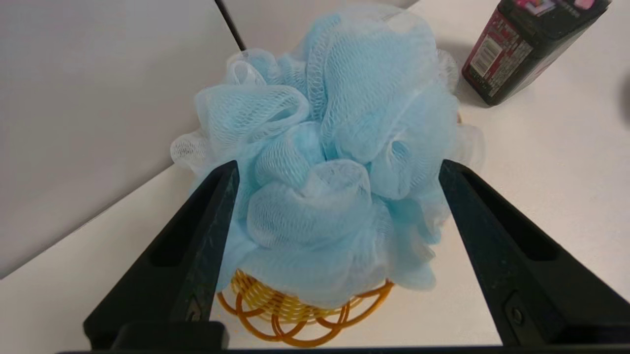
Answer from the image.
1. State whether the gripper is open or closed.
The gripper is open.
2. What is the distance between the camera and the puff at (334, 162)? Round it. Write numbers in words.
Five inches
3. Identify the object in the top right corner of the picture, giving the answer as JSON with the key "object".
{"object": "small dark box"}
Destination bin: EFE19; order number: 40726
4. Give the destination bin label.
EFE19
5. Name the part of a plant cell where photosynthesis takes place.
Photosynthesis takes place in the chloroplasts.
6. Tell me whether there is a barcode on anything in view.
Yes, there is a barcode in view.
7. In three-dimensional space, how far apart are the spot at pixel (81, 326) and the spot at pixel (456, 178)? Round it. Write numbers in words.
Eleven inches
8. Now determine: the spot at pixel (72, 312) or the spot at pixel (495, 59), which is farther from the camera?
The spot at pixel (72, 312)
